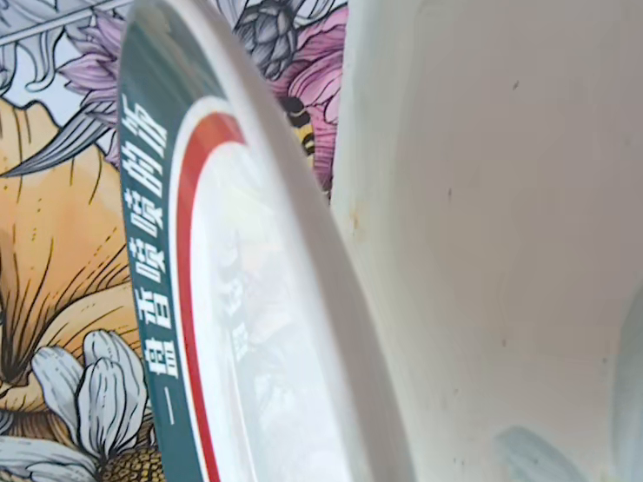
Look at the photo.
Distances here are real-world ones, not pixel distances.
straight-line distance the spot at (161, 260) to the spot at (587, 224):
13.5cm
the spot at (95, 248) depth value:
43.7cm
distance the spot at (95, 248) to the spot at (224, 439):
27.1cm
